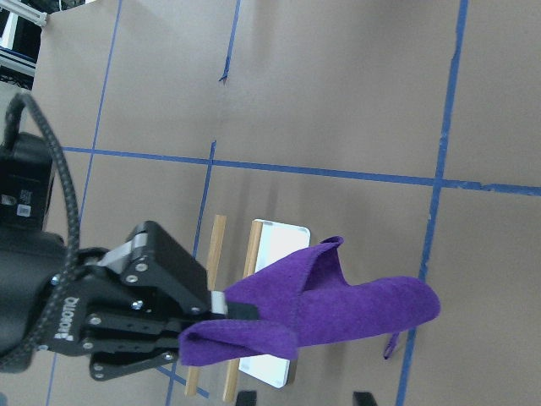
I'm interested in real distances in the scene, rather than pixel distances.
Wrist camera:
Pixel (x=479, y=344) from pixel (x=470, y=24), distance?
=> 40 cm
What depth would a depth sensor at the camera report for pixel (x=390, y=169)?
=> 54 cm
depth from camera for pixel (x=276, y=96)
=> 66 cm
